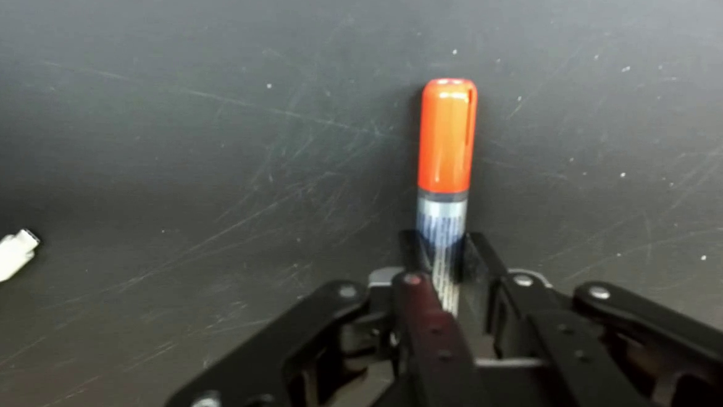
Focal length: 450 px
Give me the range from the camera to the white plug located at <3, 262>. Around 0.177 metres
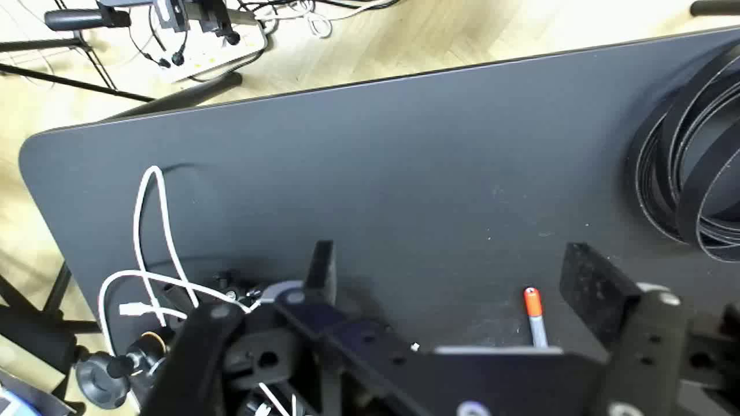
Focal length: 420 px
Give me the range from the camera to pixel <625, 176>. Around 0.507 metres
